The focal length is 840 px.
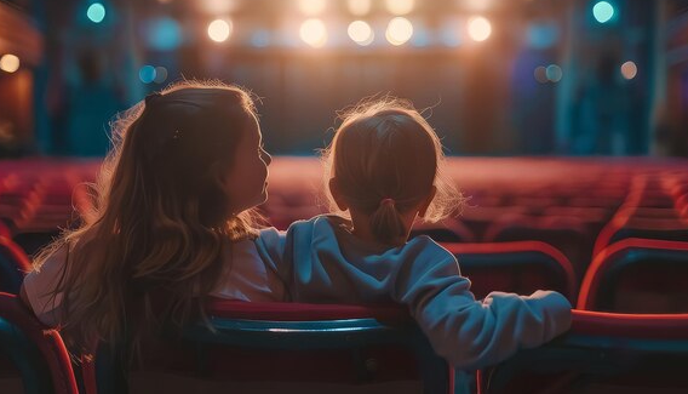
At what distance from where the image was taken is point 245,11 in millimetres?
22745

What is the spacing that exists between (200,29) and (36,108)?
16.3 ft

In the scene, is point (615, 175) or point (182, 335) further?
point (615, 175)

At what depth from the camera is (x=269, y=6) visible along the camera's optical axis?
22273 mm

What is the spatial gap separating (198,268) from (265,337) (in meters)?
0.27

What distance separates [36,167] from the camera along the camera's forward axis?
14.1 metres

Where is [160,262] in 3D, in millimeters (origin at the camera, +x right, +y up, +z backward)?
(-278, -99, -1277)

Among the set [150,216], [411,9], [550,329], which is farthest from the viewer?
[411,9]

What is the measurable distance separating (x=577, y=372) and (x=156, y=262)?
630 millimetres

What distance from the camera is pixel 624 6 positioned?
23.2m

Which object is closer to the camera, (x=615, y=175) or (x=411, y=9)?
(x=615, y=175)

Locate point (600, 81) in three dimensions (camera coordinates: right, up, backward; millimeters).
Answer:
(7153, 3213, -23497)

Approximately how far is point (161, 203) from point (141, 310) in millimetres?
236

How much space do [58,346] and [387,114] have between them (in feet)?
2.09

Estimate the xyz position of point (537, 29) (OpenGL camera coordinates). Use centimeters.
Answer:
(547, 473, -2384)

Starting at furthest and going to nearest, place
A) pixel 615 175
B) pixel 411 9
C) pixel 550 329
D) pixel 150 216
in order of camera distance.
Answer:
pixel 411 9, pixel 615 175, pixel 150 216, pixel 550 329

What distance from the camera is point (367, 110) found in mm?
1569

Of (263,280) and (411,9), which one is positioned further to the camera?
(411,9)

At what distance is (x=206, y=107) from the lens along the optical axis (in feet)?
4.59

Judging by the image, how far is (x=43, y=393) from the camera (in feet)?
3.94

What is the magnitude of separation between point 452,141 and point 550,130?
306cm

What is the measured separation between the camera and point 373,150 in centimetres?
138

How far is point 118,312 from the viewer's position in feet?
3.88
